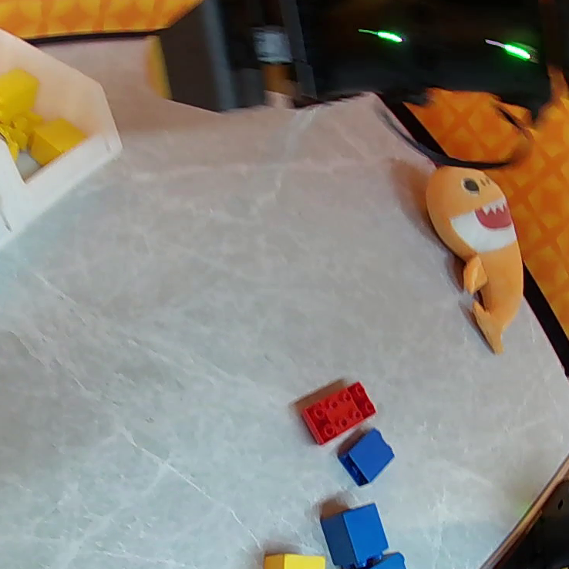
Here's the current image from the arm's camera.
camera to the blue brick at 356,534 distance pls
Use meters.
Close to 0.342 m.

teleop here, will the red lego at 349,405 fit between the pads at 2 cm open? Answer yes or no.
No

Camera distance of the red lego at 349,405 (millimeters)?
Depth: 403 mm.

